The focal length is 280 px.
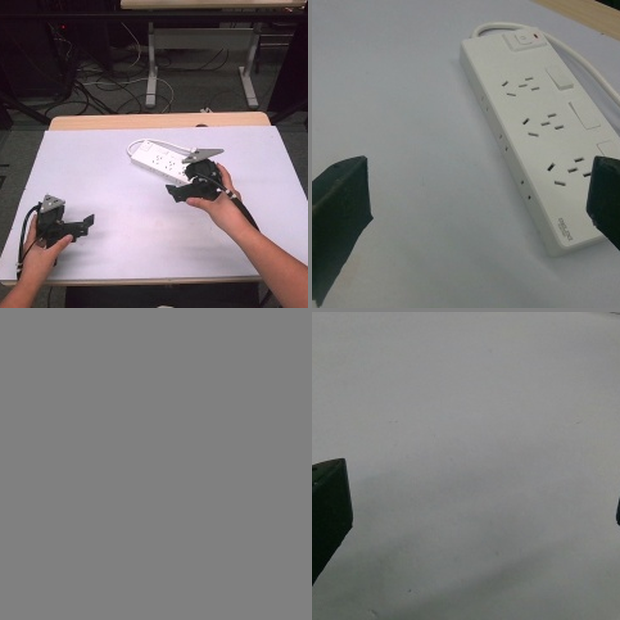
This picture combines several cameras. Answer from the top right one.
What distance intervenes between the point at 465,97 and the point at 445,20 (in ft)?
0.418

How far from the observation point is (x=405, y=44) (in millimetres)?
312

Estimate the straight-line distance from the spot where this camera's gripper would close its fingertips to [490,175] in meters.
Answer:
0.119

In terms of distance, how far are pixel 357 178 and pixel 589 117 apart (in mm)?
205

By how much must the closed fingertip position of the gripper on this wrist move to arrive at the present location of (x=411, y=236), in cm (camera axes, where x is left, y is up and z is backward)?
(4.3, -5.4, -8.8)

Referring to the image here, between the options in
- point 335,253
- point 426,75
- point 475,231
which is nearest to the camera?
point 335,253

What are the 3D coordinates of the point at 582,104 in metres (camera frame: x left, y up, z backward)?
(-0.098, 0.042, -0.241)

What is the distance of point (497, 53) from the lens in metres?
0.272

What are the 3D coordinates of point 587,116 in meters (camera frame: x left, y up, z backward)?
(-0.100, 0.031, -0.234)

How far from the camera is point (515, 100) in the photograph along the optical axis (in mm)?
241

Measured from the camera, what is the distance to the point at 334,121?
0.251 metres

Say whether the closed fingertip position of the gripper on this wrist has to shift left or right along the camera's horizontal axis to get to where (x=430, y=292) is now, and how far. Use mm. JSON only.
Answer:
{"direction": "left", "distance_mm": 27}

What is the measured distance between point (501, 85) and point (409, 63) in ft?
0.359

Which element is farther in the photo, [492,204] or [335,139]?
[335,139]

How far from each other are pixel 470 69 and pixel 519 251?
169 millimetres

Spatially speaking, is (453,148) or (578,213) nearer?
(578,213)

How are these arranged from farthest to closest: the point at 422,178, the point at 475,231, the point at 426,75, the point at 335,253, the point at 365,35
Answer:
1. the point at 365,35
2. the point at 426,75
3. the point at 422,178
4. the point at 475,231
5. the point at 335,253

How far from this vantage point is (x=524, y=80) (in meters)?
0.254

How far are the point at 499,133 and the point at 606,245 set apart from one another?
114 millimetres

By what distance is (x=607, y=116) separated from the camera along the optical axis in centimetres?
26.8

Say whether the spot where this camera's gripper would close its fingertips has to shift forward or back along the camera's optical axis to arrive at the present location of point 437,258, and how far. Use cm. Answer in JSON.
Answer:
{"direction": "forward", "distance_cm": 8.1}

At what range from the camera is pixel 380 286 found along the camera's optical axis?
0.597ft

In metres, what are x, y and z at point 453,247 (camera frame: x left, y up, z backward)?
(0.009, -0.066, -0.199)

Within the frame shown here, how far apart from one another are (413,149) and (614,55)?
24.4 cm

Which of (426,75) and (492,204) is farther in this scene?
(426,75)

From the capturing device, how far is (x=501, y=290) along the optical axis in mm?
185

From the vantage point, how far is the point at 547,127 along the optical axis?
0.745 ft
